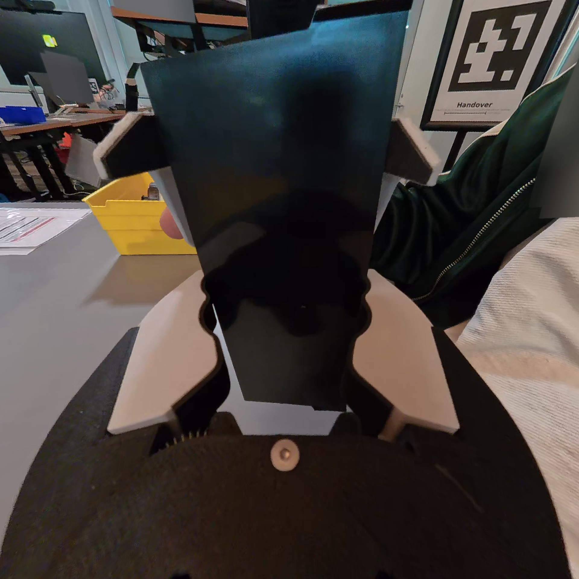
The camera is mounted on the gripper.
Q1. Let me know the depth of the point at (138, 80). A rough figure will do. Use a full sentence.
A1. The camera is separated from the point at (138, 80) by 171 in.

Q2. Farther one, the point at (287, 262) or the point at (92, 27)? Use a full sentence.
A2. Between the point at (287, 262) and the point at (92, 27), the one lying at greater depth is the point at (92, 27).

Q3. Which of the point at (189, 312) and the point at (67, 127) is the camera farther from? Use a full sentence.
A3. Of the point at (189, 312) and the point at (67, 127), the more distant from the viewpoint is the point at (67, 127).

Q4. Depth to the point at (577, 286), please. A rough figure will do. Use a full sentence.
A4. In camera coordinates, the point at (577, 286) has a depth of 7 in.

